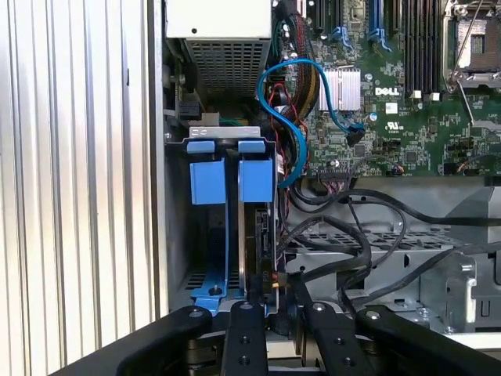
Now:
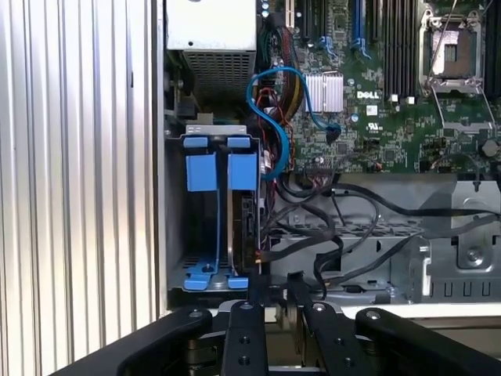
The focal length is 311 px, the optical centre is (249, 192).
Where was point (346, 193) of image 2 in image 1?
[364, 200]
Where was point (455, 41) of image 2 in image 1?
[483, 31]
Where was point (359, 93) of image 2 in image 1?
[378, 89]
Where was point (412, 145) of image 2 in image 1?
[436, 146]
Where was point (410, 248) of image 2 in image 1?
[447, 265]
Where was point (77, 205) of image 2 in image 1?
[69, 216]
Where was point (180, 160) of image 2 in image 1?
[183, 168]
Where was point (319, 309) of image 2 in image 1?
on the gripper
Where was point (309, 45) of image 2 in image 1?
[322, 37]
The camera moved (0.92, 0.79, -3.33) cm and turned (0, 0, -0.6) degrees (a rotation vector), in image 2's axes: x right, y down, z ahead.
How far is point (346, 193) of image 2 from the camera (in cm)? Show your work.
Same point in image 1: (364, 200)
Lens distortion: small
Without the rotation = (364, 200) rotated by (0, 0, 0.6) degrees = (364, 201)
Disparity in x = 364 - 346 = 18 px
Pixels from centre = 364 - 249 = 115 px
Depth = (focal length * move right - pixels from centre * move ahead) / disparity = (311 * 0.92 - 115 * (-3.33)) / 18 = (286.12 - (-382.95)) / 18 = 669.07 / 18 = 37.2 cm
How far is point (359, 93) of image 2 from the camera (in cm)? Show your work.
Same point in image 1: (378, 89)
Lens distortion: small
Without the rotation = (378, 89) rotated by (0, 0, 0.6) degrees = (379, 90)
Disparity in x = 379 - 359 = 20 px
Pixels from centre = 379 - 249 = 130 px
Depth = (focal length * move right - pixels from centre * move ahead) / disparity = (311 * 0.92 - 130 * (-3.33)) / 20 = (286.12 - (-432.9)) / 20 = 719.02 / 20 = 36.0 cm
